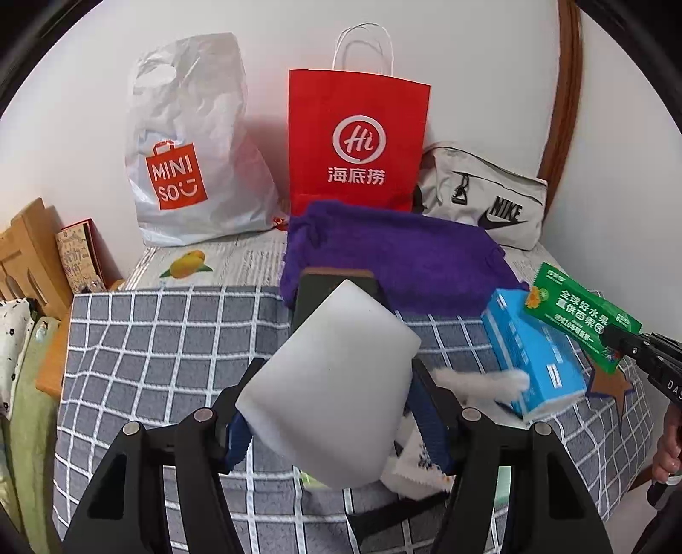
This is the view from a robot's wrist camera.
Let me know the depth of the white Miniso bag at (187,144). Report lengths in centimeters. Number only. 25.4
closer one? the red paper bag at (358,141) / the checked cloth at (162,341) checked cloth
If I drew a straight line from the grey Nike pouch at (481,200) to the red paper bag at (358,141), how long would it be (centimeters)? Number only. 26.2
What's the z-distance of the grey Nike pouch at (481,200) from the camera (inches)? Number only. 16.9
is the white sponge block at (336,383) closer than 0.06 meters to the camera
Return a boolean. False
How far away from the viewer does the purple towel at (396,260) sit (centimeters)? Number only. 39.0
